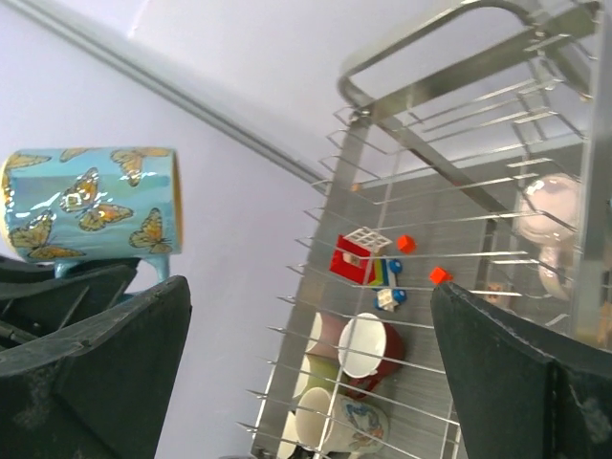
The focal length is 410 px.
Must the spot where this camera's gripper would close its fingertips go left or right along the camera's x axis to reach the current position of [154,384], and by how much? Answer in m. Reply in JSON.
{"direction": "left", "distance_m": 0.044}

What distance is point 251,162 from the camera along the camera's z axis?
1013 millimetres

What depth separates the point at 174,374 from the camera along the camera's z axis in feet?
0.433

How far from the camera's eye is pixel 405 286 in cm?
78.9

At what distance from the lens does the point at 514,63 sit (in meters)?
0.328

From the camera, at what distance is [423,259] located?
78.2 cm

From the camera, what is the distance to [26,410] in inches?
2.60

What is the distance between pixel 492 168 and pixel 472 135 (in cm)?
7.1

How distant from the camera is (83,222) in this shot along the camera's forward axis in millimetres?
289

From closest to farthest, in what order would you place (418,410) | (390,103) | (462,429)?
(462,429), (390,103), (418,410)

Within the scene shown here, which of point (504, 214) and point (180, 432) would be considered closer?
point (504, 214)

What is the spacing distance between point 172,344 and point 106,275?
226mm

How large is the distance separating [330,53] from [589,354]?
2.150ft

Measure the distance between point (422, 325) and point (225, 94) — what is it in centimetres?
60.3

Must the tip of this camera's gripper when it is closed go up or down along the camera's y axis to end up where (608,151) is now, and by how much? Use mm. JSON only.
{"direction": "up", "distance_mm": 65}

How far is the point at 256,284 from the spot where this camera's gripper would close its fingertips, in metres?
0.871

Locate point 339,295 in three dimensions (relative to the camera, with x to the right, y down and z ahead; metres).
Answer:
(0.077, 0.147, 0.929)

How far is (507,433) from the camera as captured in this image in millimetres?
88

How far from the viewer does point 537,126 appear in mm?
647

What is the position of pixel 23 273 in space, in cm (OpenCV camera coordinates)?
(-22.0, 3.5, 32.6)

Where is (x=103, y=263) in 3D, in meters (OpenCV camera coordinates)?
(-0.159, 0.027, 0.328)

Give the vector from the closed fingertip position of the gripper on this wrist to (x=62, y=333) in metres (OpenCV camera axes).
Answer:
(-0.056, 0.003, -0.056)

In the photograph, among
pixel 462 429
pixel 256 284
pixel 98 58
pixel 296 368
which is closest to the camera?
pixel 462 429

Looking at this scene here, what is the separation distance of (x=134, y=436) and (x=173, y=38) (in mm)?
782

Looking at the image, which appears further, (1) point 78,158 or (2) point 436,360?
(2) point 436,360

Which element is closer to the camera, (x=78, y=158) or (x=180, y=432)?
(x=78, y=158)
